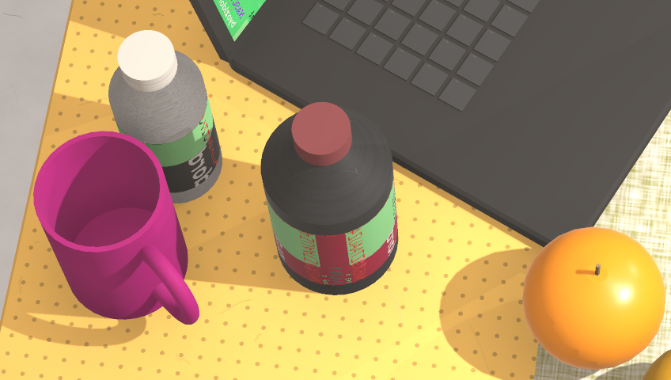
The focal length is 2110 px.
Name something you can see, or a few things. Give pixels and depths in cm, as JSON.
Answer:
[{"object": "mug", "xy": [108, 210], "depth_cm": 120.7}]

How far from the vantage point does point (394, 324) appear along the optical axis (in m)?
1.173

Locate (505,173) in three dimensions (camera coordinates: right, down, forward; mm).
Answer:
(96, -9, 1194)

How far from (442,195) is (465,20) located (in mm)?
108

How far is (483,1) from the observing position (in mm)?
1240

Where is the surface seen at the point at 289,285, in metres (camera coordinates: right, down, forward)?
(-0.026, 0.054, 1.187)

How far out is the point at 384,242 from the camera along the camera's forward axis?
1.150 meters

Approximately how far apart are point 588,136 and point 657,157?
4.2 centimetres

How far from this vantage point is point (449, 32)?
1.233 meters

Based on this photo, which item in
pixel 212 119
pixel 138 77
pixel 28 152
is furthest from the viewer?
pixel 28 152

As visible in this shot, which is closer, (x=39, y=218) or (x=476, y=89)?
(x=39, y=218)

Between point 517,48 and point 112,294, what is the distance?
0.277 meters

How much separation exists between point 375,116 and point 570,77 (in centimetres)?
11.5

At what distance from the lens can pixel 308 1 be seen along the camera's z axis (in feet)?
4.096

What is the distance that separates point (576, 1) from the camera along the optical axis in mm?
1238

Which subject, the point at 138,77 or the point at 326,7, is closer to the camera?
the point at 138,77

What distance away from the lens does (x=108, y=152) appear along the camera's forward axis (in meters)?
1.142

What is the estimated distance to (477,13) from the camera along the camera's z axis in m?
1.237
